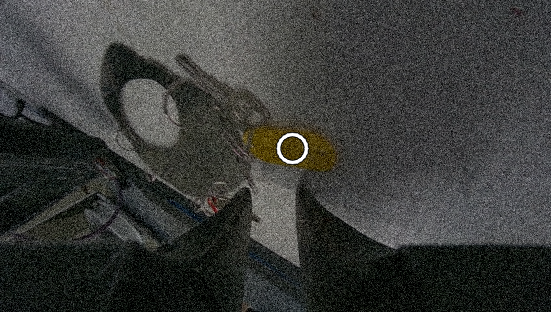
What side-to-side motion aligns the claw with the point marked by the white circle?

9mm to the right

